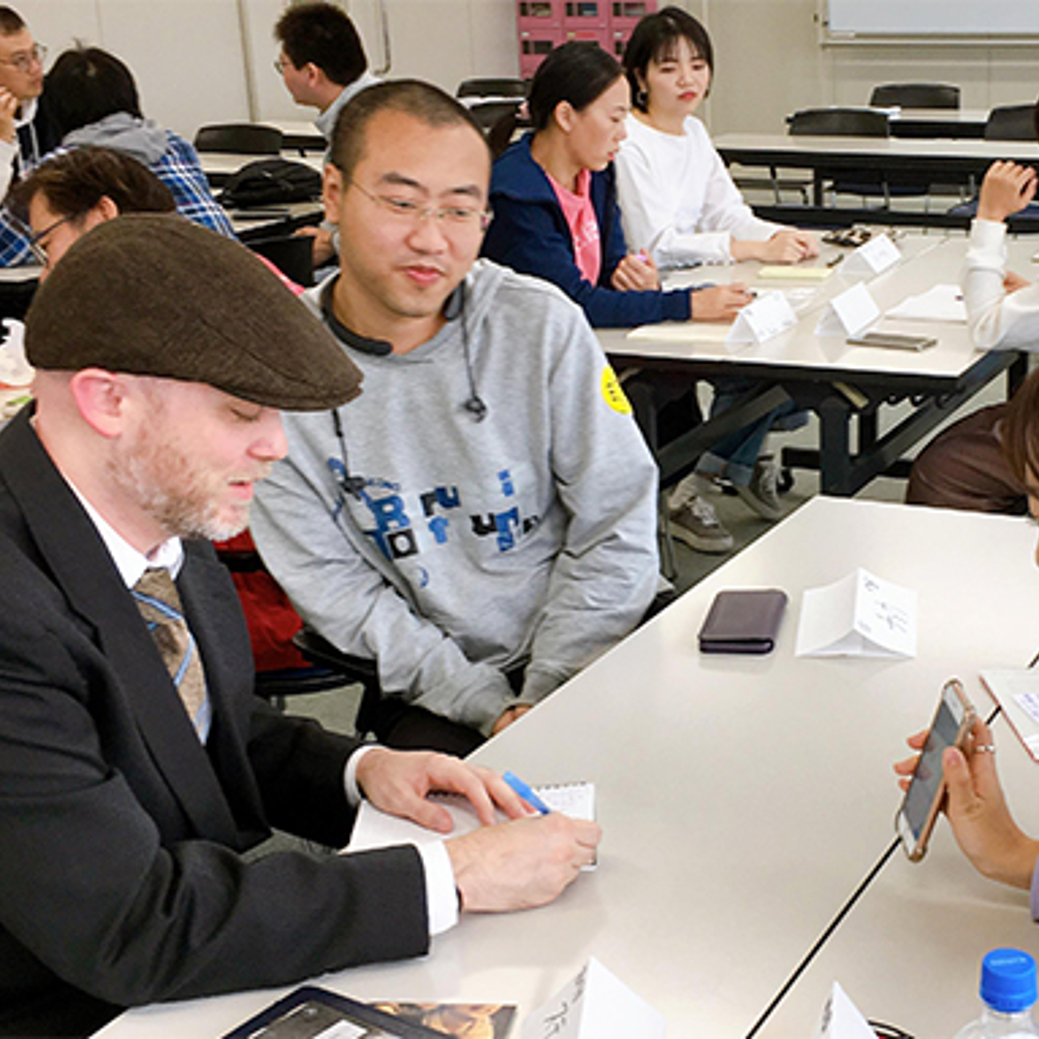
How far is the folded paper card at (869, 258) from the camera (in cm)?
392.6
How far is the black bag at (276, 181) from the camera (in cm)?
519.9
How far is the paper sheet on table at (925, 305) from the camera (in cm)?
343.2
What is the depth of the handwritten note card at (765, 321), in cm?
317.3
